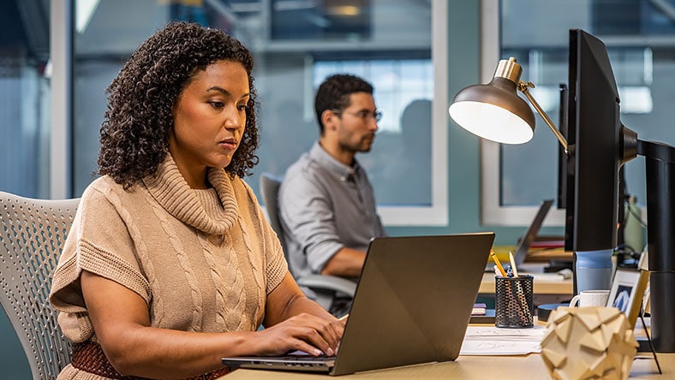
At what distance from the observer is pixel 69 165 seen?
13.9ft

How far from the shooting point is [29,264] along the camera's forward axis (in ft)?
5.84

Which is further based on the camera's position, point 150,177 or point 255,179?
point 255,179

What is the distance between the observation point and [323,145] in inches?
138

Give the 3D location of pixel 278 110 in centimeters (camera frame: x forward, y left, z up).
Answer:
(417, 27, 37)

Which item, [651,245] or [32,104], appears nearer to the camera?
[651,245]

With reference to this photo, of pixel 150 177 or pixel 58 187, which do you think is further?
pixel 58 187

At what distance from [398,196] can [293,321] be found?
2.74 m

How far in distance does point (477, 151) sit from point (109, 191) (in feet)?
8.09

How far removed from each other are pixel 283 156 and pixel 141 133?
2.49m

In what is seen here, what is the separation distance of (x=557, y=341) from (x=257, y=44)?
327 centimetres

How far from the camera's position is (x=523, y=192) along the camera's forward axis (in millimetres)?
4004

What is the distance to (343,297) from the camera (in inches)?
119

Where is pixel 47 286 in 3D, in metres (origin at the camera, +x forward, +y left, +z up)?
(1.80, 0.58, -0.19)

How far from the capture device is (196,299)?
163 cm

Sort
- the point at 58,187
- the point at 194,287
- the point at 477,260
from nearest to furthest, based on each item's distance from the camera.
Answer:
1. the point at 477,260
2. the point at 194,287
3. the point at 58,187

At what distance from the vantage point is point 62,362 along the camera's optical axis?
5.87 feet

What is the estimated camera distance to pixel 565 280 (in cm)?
260

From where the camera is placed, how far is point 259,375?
4.11 ft

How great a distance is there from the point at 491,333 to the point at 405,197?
2459 millimetres

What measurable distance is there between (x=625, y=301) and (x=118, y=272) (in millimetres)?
832

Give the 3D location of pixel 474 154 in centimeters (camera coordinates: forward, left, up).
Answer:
(387, -59, 15)

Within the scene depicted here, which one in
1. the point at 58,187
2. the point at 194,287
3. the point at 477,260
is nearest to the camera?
the point at 477,260
